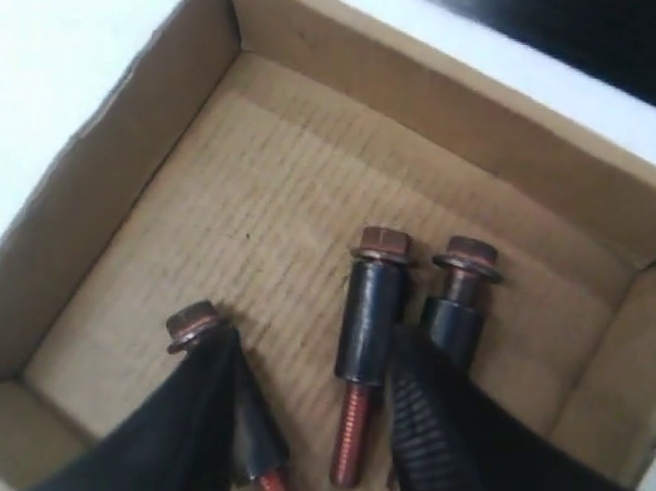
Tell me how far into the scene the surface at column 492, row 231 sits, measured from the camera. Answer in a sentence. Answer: The camera sees the surface at column 492, row 231 at a depth of 7.8 in.
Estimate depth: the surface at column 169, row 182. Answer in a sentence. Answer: The surface at column 169, row 182 has a depth from the camera of 8.1 in.
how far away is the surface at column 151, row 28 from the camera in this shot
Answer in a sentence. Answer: Relative to the camera, the surface at column 151, row 28 sits at a depth of 8.4 in.
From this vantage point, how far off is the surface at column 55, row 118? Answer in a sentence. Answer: The surface at column 55, row 118 is at a depth of 8.3 in.
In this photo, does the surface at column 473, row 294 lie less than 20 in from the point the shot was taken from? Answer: Yes
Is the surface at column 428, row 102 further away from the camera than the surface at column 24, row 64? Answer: No
